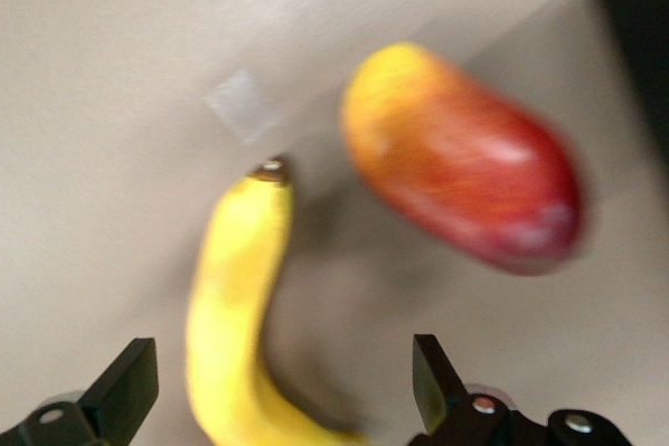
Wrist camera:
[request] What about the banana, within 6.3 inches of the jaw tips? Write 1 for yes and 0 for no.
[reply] 1
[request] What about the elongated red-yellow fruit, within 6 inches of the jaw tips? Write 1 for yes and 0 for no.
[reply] 1
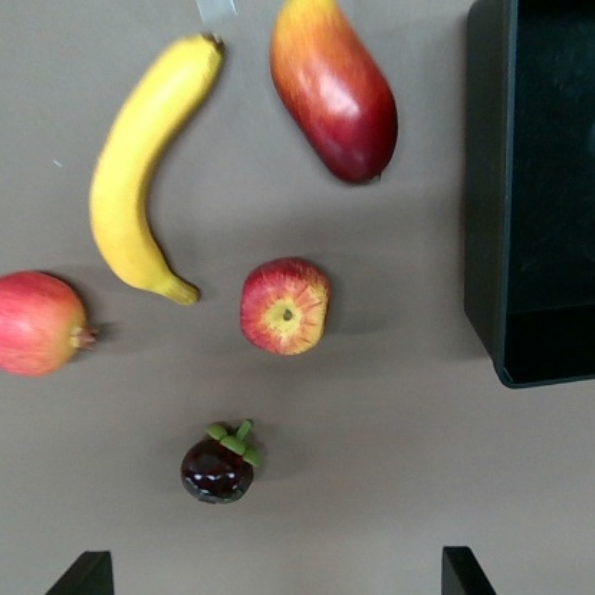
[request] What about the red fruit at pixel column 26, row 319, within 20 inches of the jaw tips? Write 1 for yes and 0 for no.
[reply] 1
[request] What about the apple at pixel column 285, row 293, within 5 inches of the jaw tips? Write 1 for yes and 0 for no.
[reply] 0
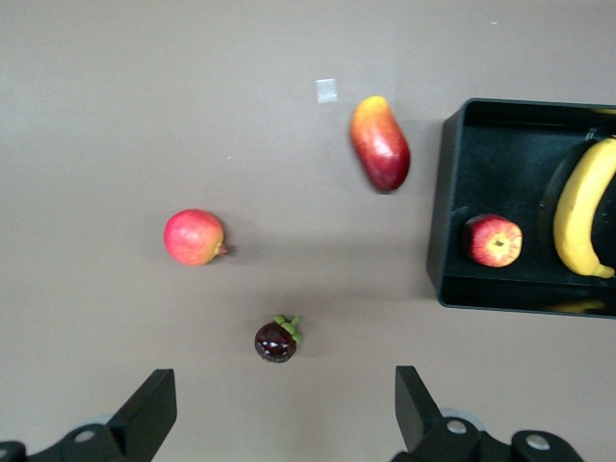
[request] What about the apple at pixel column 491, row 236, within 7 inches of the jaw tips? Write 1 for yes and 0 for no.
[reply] 0
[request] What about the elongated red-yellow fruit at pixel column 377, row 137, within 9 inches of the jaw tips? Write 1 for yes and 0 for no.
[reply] 0
